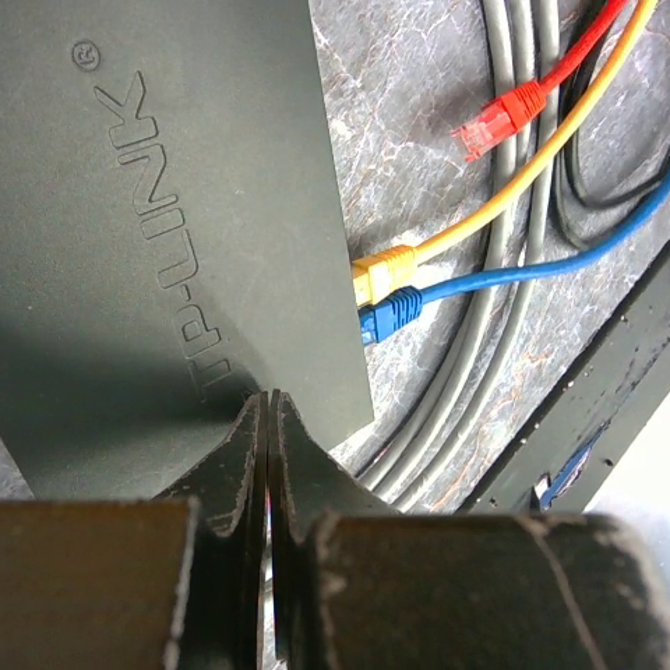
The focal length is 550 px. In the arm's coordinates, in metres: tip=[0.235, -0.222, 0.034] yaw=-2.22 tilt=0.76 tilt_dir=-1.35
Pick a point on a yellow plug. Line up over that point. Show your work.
Yellow plug: pixel (383, 272)
Where the gripper would land: (261, 400)
Error right in the picture ≈ 0.052 m
Error up in the picture ≈ 0.028 m
Picture right, in the arm's axes = (cos(yaw), sin(yaw)) = (cos(-2.22), sin(-2.22)) = (-0.605, -0.797)
Picture up, in the arm's axes = (-sin(yaw), cos(yaw)) = (0.797, -0.605)
Move = error right * picture right + error up * picture up = 0.052 * (-0.605, -0.797) + 0.028 * (0.797, -0.605) = (-0.009, -0.058) m
Goal = tip + move = (0.235, -0.222) + (-0.009, -0.058) = (0.226, -0.280) m
Length of the move = sqrt((-0.009)^2 + (-0.058)^2) = 0.059 m
Lined up before the move (within 0.02 m)? 0.059 >= 0.02, so no
